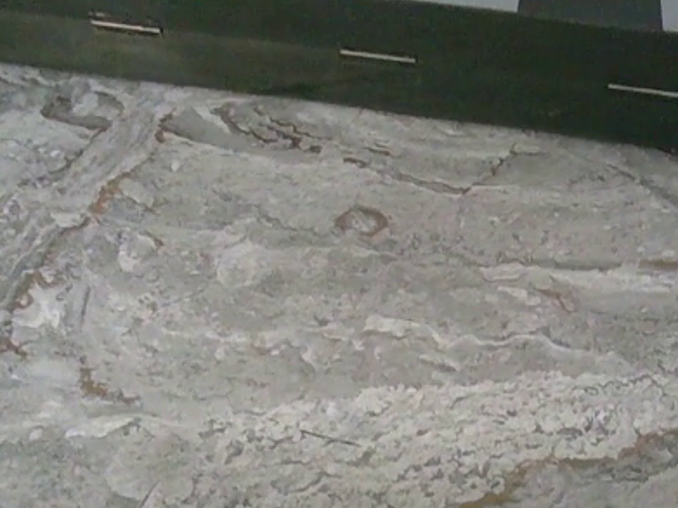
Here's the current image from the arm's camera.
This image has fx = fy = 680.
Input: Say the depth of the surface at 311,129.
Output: I'd say 22.2 centimetres.
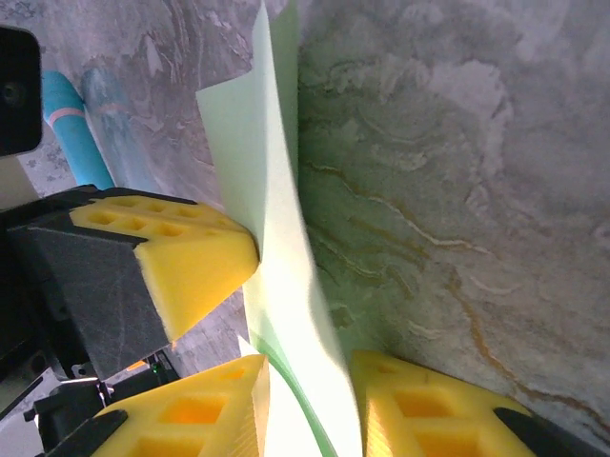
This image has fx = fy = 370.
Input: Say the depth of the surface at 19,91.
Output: I'd say 13.1 centimetres.
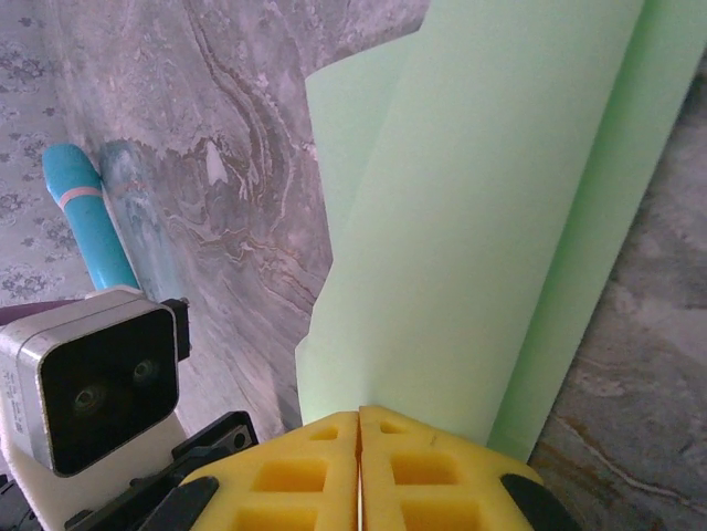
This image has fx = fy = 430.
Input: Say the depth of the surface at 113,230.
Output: I'd say 40.0 centimetres.
